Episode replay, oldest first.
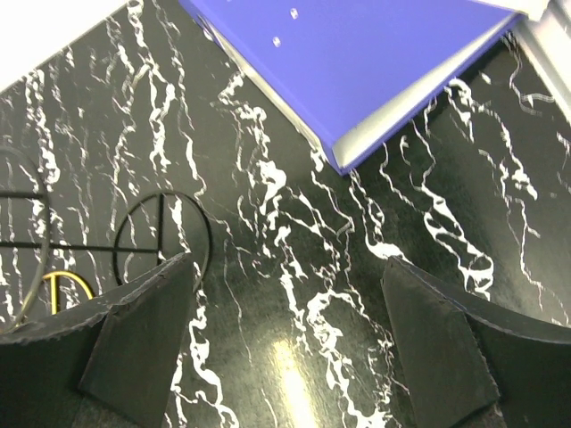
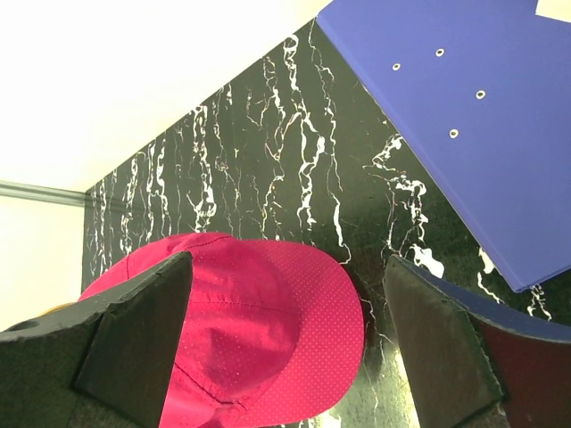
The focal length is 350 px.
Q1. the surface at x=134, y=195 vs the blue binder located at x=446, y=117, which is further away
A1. the surface at x=134, y=195

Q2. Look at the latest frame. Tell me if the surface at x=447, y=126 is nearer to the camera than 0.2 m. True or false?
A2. false

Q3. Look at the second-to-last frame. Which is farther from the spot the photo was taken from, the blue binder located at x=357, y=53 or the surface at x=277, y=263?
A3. the surface at x=277, y=263

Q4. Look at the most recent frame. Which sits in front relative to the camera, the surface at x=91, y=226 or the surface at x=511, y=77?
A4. the surface at x=511, y=77

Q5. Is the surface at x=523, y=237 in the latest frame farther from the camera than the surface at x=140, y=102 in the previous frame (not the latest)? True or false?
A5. false

